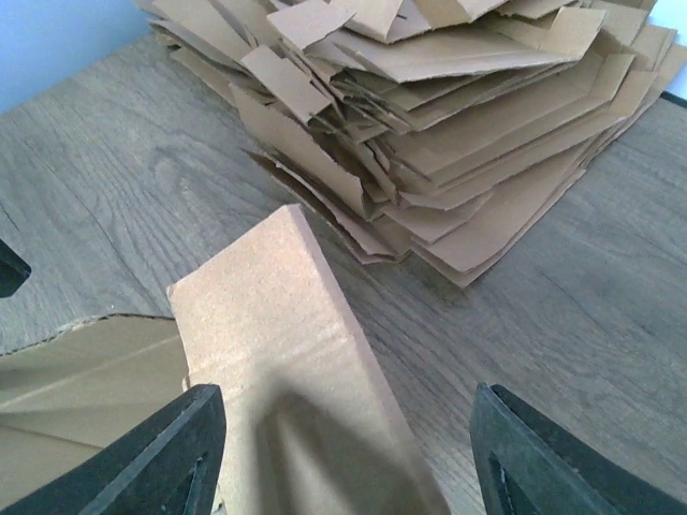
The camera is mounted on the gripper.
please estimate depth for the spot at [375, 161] 36.2 cm
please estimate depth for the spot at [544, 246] 36.8 cm
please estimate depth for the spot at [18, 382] 14.6 cm
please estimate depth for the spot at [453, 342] 33.4 cm
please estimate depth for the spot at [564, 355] 32.1 cm
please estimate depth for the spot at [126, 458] 6.2 cm
